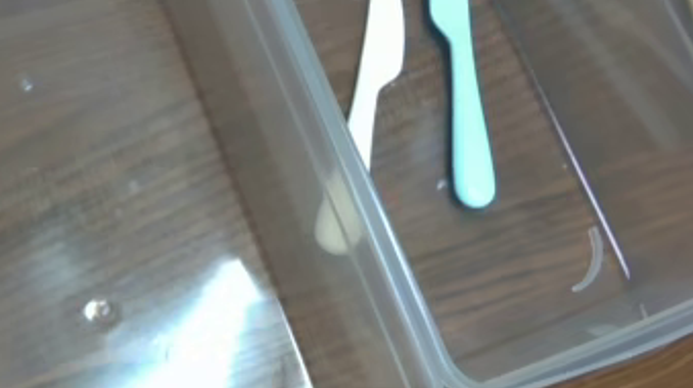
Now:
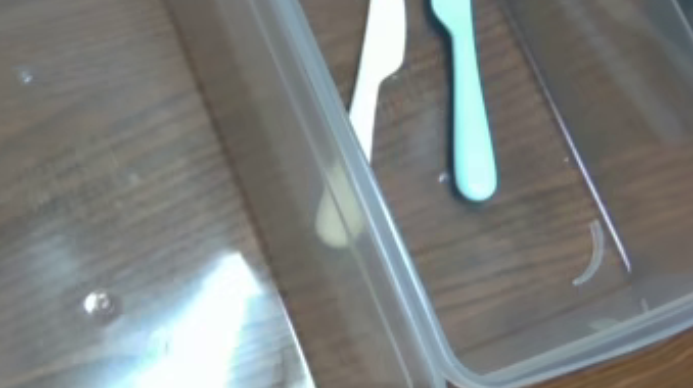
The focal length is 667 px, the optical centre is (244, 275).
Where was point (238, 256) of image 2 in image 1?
[238, 263]
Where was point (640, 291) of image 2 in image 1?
[639, 297]
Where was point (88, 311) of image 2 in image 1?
[89, 318]
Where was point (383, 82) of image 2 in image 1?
[382, 90]
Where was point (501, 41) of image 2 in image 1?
[500, 49]
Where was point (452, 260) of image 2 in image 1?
[451, 267]
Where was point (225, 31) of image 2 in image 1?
[225, 40]
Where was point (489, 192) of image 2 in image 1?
[488, 200]
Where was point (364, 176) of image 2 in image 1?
[363, 183]
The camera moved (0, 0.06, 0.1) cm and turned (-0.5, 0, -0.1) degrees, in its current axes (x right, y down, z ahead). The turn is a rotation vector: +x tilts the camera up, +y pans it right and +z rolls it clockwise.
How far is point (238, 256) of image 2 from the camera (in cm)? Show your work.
Same point in image 1: (238, 263)
Lens distortion: small
Corrected for the turn = (238, 263) rotated by (0.5, 0, 0.1) degrees = (238, 257)
Shift in y = 257 − 256 = 1 px, too small to triangulate
Estimated depth ≈ 32.0 cm
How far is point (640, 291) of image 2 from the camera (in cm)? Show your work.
Same point in image 1: (639, 297)
Lens distortion: small
Corrected for the turn = (639, 297) rotated by (0.5, 0, 0.1) degrees = (639, 292)
Shift in x = 639 − 640 = -1 px, too small to triangulate
Estimated depth ≈ 34.4 cm
